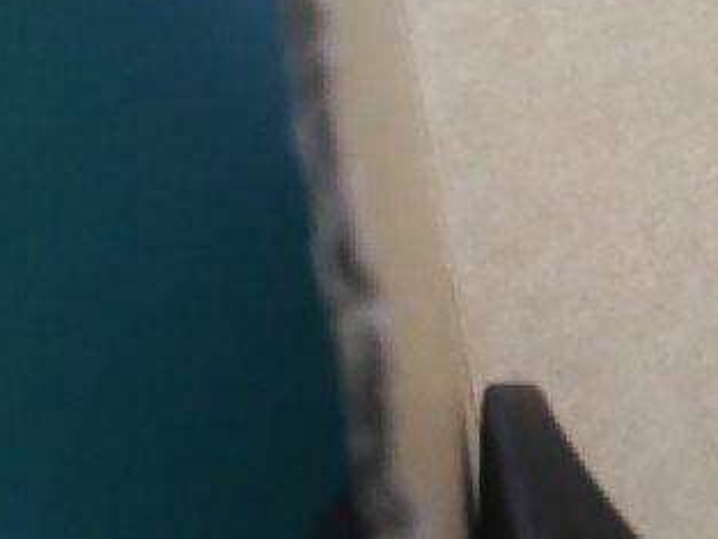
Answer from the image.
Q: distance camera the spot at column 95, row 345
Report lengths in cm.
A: 26.8 centimetres.
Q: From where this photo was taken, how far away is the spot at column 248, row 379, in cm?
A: 26.4 centimetres.
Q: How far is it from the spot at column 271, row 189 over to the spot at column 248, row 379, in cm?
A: 4.4 centimetres.
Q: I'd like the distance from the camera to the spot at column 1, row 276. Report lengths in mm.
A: 268 millimetres.
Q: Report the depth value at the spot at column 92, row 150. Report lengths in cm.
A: 26.2 centimetres.
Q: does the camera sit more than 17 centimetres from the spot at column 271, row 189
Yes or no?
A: Yes.
